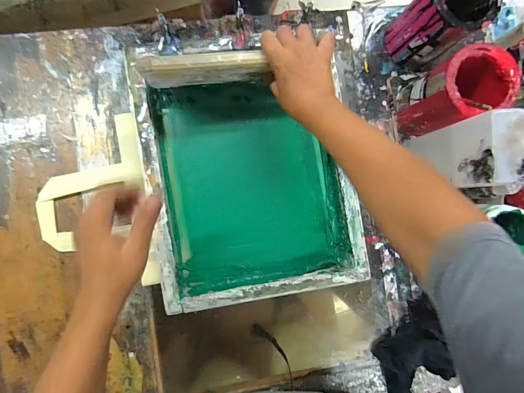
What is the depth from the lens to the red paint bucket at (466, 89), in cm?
49.9
